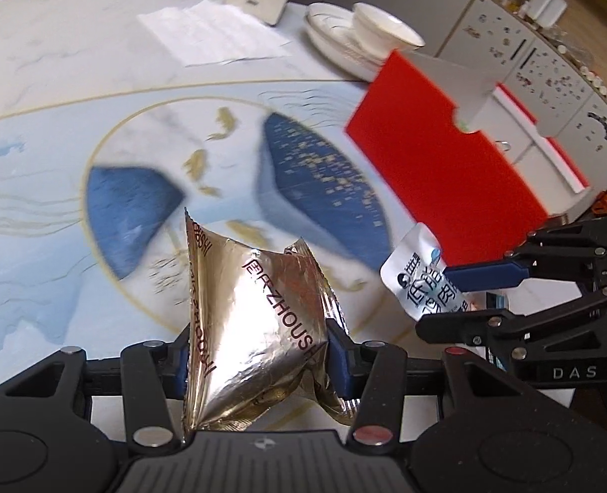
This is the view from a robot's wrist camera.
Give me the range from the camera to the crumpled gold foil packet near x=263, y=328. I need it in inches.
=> 4.8 inches
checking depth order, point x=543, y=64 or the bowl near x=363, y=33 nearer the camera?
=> the bowl near x=363, y=33
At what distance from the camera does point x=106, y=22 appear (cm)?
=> 34.7 centimetres
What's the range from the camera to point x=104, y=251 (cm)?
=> 20.3 centimetres
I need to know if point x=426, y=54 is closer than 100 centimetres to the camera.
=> no
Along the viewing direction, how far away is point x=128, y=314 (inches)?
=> 7.4 inches
